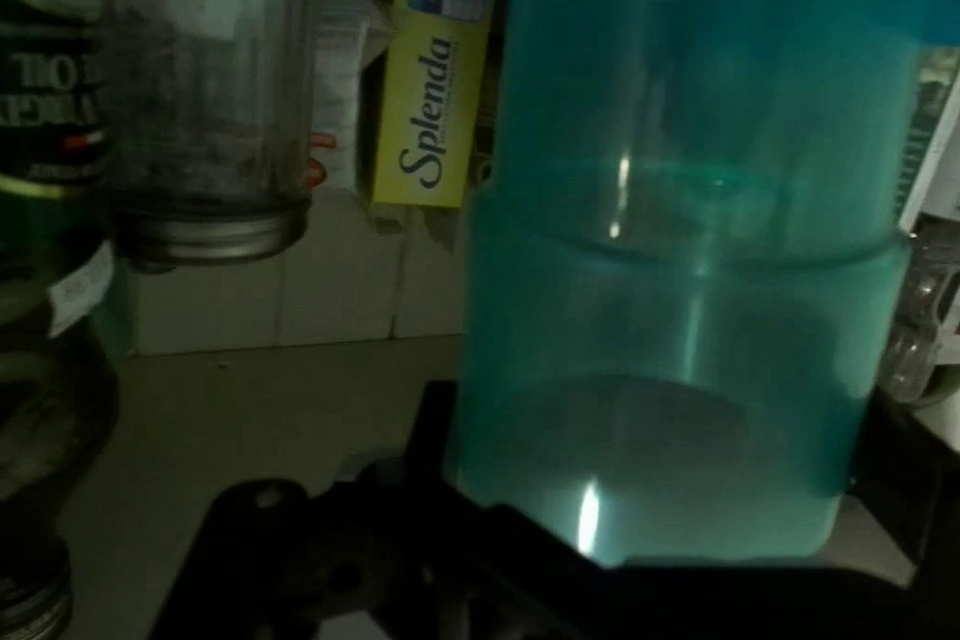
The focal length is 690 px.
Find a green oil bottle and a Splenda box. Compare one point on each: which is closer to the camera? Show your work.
Green oil bottle: pixel (9, 269), depth: about 13.3 cm
Splenda box: pixel (431, 99), depth: about 32.4 cm
Comparison: 13.3 < 32.4
Answer: green oil bottle
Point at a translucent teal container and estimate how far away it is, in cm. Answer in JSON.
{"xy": [677, 317], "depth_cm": 12.5}
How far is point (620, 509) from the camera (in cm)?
13.2
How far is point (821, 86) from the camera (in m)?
0.12
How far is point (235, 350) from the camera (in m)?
0.44
